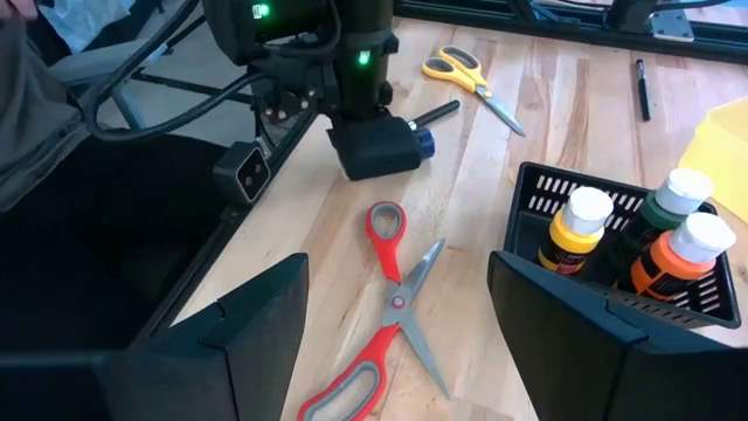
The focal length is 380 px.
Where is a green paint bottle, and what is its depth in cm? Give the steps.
Location: (676, 199)
Opposite edges: (609, 261), (702, 173)
Span in pixels = sqrt((702 - 609)^2 + (261 - 173)^2) = 128 px
True span ≈ 9.6 cm
Distance from the camera = focal length * true span / span in pixels = 380 * 9.6 / 128 = 28.5 cm
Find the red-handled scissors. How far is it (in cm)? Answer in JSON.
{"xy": [399, 321], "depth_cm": 30.4}
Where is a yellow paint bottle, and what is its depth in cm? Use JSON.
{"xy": [577, 226], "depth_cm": 25.5}
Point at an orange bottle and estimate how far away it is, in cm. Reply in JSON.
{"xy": [679, 257], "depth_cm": 24.8}
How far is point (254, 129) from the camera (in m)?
1.773
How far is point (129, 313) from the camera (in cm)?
55.1
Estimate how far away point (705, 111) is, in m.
0.461
